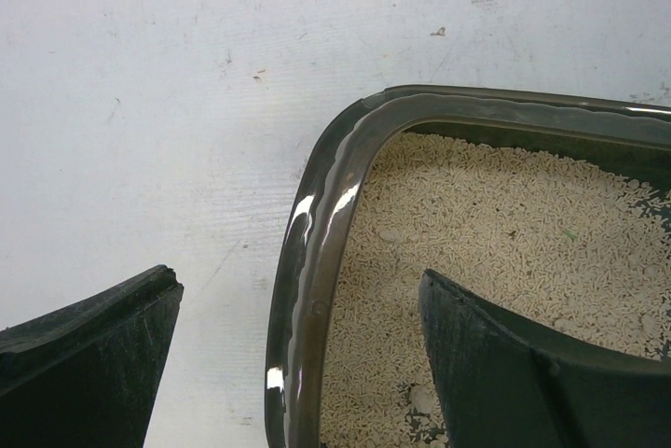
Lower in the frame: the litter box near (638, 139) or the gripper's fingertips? the gripper's fingertips
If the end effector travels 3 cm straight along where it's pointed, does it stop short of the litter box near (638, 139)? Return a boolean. true
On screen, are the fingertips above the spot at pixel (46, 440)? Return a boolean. true
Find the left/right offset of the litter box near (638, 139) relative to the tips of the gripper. right by 16.3 cm
